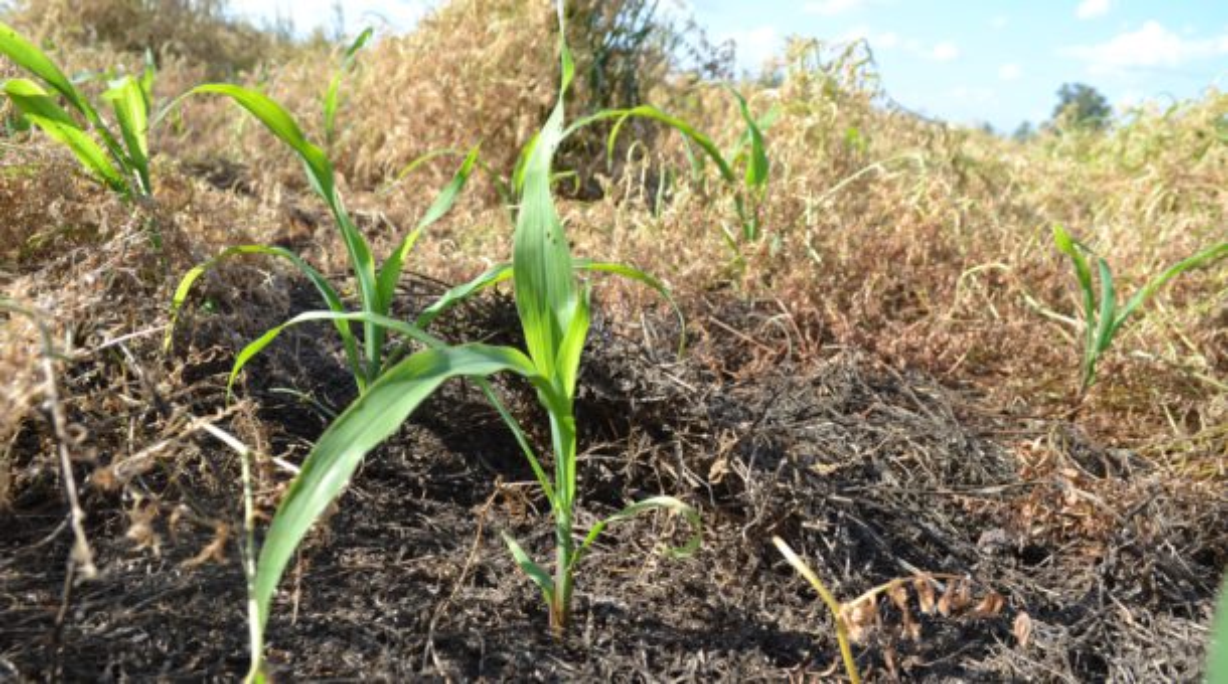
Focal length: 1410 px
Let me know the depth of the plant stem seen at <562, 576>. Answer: 939 millimeters
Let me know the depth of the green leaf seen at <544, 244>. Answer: 914 millimeters
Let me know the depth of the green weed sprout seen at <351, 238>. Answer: 1021 millimeters
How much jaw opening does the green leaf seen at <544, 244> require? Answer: 37 millimeters
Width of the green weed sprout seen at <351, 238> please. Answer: 238 millimeters
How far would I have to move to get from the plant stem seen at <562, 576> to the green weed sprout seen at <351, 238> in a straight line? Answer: 292 millimeters
